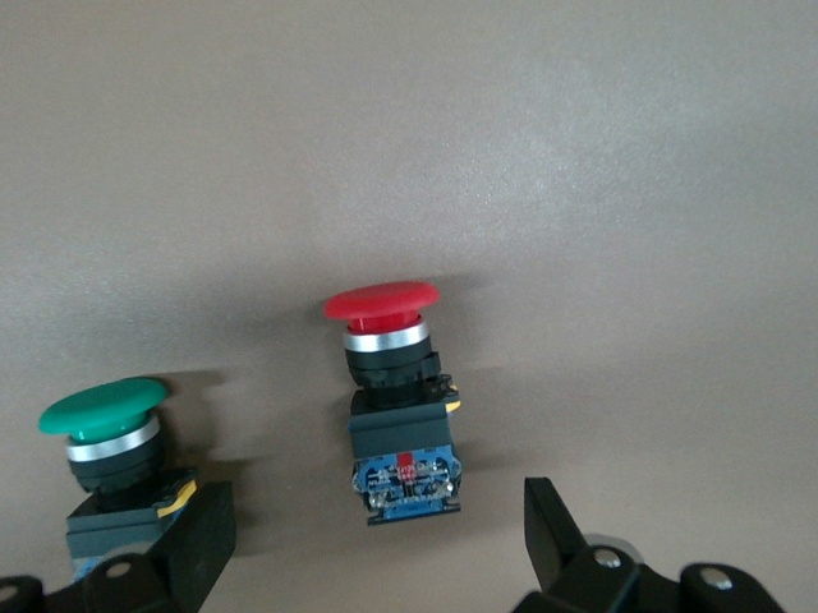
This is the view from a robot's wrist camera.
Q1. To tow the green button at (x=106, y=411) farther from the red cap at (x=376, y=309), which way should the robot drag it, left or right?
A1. left

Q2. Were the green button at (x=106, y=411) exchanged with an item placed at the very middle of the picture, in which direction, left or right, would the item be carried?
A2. left

